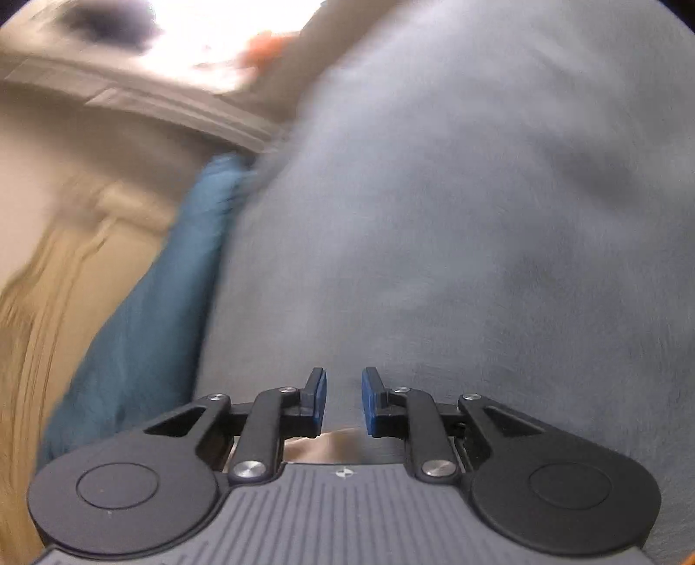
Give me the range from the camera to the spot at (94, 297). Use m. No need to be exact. Somewhere near 0.88 metres.
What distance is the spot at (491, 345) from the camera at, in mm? Its depth is about 119 millimetres.
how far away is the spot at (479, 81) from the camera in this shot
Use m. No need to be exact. It's about 0.16 metres away.
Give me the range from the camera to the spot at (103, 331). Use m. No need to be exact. Around 0.71 metres.
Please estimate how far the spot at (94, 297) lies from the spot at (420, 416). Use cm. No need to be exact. Around 119 centimetres.
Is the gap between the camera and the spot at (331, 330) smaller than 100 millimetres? No.
